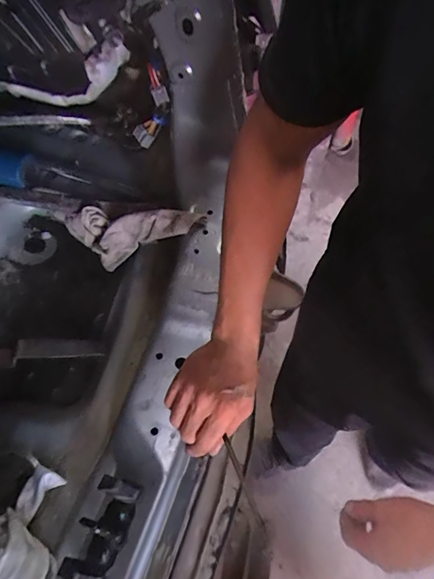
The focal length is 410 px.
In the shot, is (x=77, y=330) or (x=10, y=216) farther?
(x=10, y=216)

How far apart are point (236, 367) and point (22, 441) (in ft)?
0.894

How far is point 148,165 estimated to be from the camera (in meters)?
0.782

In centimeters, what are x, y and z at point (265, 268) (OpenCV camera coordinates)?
(5.5, -2.4, 46.6)

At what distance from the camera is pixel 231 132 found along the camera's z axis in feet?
2.115

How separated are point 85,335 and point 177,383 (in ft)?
0.657

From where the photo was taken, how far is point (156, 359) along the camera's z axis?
1.713ft

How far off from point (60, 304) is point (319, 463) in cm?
92.0

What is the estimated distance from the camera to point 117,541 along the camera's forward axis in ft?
1.365

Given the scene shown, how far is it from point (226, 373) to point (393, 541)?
0.252m

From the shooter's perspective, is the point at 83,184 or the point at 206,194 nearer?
the point at 206,194

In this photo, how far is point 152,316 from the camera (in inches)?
23.41

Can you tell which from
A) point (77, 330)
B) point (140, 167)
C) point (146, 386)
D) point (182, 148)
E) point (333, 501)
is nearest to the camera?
point (146, 386)

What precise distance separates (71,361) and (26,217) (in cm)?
30.9

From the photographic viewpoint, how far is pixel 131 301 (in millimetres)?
624

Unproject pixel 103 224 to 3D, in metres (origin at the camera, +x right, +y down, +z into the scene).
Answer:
(-0.187, -0.107, 0.674)

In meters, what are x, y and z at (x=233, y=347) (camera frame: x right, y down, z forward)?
(0.019, 0.066, 0.465)

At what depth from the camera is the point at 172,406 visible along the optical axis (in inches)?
18.20

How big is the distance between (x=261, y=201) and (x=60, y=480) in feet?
1.274

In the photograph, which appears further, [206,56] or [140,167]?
[140,167]

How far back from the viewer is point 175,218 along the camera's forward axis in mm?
616

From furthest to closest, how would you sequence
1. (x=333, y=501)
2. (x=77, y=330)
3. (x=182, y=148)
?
1. (x=333, y=501)
2. (x=182, y=148)
3. (x=77, y=330)

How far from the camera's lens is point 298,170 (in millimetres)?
440
